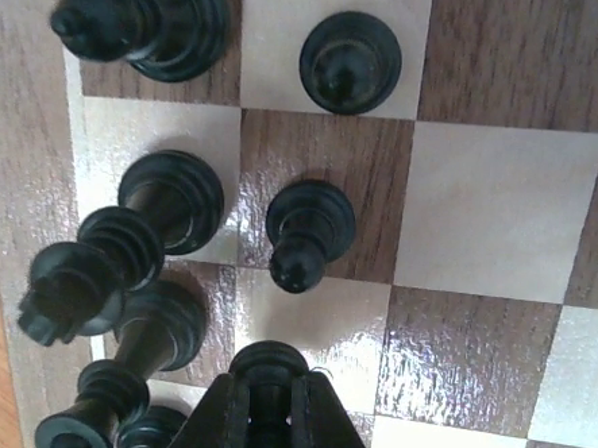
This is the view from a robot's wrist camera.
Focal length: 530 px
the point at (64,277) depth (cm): 6.1
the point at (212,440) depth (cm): 6.4
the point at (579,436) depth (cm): 10.6
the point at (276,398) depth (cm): 8.9
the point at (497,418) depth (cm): 10.7
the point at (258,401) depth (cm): 8.8
